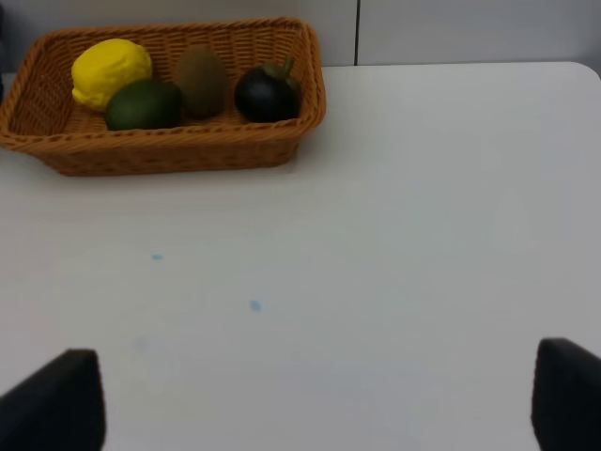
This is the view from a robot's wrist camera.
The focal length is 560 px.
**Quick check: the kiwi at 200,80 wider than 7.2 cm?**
No.

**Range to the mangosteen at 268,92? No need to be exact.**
54 cm.

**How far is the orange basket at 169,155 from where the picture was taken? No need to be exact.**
54 cm.

